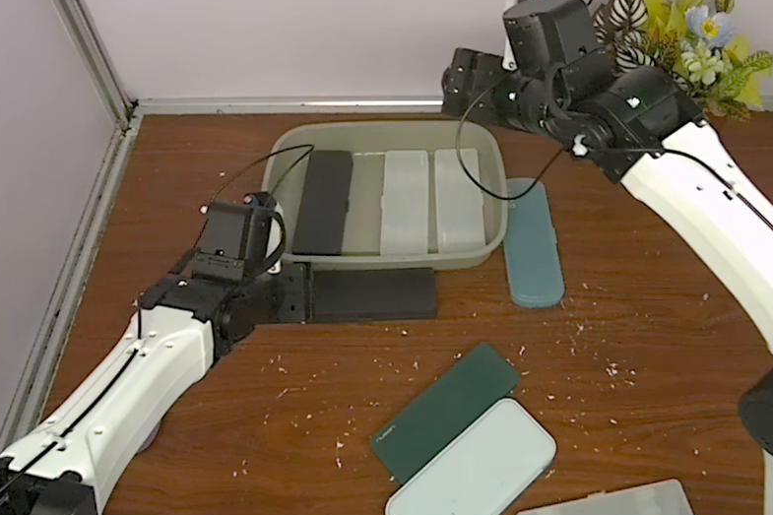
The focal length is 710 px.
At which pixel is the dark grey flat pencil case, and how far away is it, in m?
(403, 291), 0.990 m
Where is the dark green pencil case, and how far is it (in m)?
(467, 393), 0.898 m
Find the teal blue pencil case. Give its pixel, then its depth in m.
(532, 242), 1.044 m
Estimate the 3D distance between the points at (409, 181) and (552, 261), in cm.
24.9
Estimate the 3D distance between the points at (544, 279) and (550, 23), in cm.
53.0
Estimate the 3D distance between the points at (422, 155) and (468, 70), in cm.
44.6
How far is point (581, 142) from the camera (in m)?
0.541
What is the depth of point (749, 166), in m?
1.149
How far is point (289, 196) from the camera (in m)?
1.101
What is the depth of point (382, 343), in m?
0.958
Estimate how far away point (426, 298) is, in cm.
97.7
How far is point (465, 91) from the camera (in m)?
0.696
